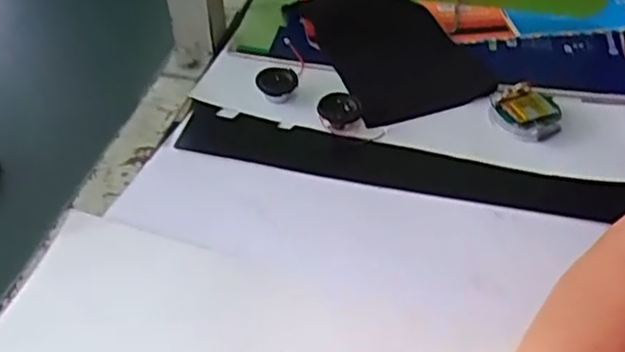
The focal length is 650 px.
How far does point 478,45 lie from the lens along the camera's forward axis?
0.65 metres

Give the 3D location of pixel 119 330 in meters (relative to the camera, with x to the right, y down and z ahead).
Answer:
(-0.133, 0.107, 0.451)

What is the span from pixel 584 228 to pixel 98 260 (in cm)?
34.8

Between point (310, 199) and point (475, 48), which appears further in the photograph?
point (475, 48)

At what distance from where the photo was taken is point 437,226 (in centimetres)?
48.9

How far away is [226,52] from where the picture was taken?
633 millimetres

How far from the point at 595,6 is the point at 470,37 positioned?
1.079ft

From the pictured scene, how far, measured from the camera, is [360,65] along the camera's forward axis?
26.64 inches

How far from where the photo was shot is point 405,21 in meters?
0.70

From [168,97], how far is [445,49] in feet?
0.94

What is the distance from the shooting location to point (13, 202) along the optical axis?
114.2 cm

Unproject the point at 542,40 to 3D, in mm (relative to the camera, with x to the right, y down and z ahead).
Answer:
(229, -136, 653)

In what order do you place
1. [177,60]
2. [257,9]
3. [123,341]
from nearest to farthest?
[123,341] < [177,60] < [257,9]

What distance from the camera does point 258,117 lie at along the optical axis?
56.7 cm

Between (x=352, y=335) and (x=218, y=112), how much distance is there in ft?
0.73

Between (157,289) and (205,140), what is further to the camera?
(205,140)

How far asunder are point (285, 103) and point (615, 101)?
0.944ft

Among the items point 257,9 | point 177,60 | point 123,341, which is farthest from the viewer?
point 257,9

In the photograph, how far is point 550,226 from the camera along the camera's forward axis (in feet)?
1.57

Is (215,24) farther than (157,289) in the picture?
Yes

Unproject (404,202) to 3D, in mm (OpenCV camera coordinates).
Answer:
(70, 20, 495)

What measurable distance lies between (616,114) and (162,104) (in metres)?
0.40

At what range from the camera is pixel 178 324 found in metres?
0.46
